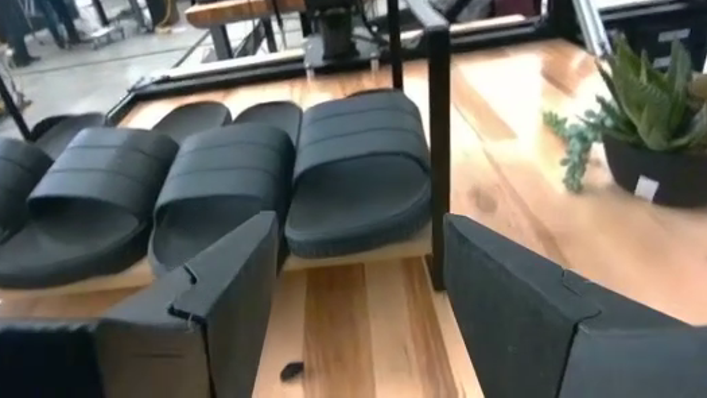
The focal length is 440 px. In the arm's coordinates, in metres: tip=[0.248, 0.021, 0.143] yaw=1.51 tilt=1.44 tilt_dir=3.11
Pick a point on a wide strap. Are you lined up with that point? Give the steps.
Wide strap: pixel (233, 161)
Spot straight below the gripper: below the image
Offset right in the image ≈ -0.086 m
Offset up in the image ≈ 0.172 m
Image right, in the arm's axes = (cos(yaw), sin(yaw)) = (cos(1.51), sin(1.51)) = (0.061, 0.998)
Image up, in the arm's axes = (-sin(yaw), cos(yaw)) = (-0.998, 0.061)
Move = offset right × image right + offset up × image up = -0.086 × (0.061, 0.998) + 0.172 × (-0.998, 0.061) = (-0.177, -0.075) m
Target = tip + move = (0.248, 0.021) + (-0.177, -0.075) = (0.071, -0.054) m
Distance to move = √((-0.177)² + (-0.075)²) = 0.192 m
Lined up (within 0.02 m)? 0.192 ≥ 0.02, so no
